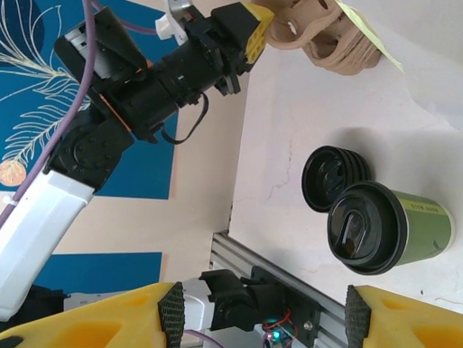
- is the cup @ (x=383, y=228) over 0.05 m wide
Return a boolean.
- True
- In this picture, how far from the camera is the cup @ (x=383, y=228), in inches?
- 12.1 in
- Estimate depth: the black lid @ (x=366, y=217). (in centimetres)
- 32.3 cm
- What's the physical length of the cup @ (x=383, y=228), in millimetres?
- 122 mm
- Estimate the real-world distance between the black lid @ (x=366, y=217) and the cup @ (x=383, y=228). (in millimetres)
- 20 mm
